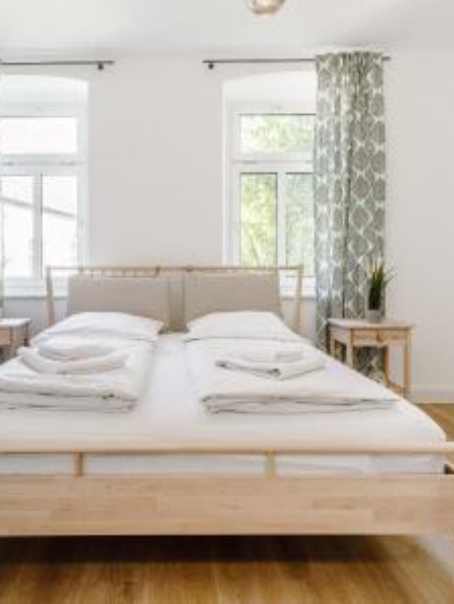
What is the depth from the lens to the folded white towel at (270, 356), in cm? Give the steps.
Edge pixels: (233, 357), (306, 354)
Physical size across the view ≈ 30.7 cm
Size in pixels = √((306 − 233)² + (357 − 354)²) = 73 px
Focal length ≈ 520 px
Distance from the camera = focal length × physical size ÷ size in pixels = 520 × 30.7 ÷ 73 = 218.7 cm
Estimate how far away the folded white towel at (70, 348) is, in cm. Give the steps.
Edge pixels: (35, 349), (115, 349)
Physical size across the view ≈ 33.7 cm
Size in pixels = 115 − 35 = 80 px
Distance from the camera = focal length × physical size ÷ size in pixels = 520 × 33.7 ÷ 80 = 219.1 cm
